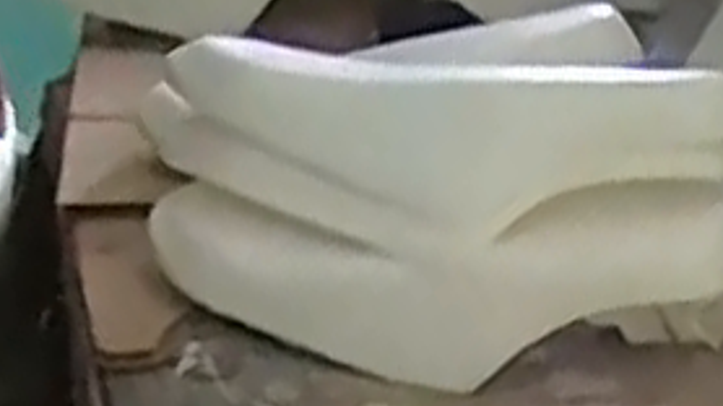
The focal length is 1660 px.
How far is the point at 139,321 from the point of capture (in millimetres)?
1341

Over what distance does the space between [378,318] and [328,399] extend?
7.4cm

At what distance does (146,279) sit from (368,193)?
213 millimetres

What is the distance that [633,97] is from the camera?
126.9 centimetres

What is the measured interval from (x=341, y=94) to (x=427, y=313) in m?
0.183

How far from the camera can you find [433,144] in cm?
126.5

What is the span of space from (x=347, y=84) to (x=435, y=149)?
8.3cm

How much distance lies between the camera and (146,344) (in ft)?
4.381

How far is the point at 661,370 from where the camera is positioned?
1368mm

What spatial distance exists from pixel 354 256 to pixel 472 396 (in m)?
0.144

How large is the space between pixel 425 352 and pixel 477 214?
0.119 metres

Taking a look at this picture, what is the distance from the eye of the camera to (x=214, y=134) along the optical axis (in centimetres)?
137.0

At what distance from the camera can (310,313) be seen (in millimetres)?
1309

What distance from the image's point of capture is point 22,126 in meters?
2.430

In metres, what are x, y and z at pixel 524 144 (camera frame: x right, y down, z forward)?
(0.123, -0.044, 1.251)

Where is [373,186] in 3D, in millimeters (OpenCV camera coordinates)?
(9, -13, 1280)

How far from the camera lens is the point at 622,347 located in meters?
1.380

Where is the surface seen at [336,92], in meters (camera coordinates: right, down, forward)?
(-0.019, -0.084, 1.265)
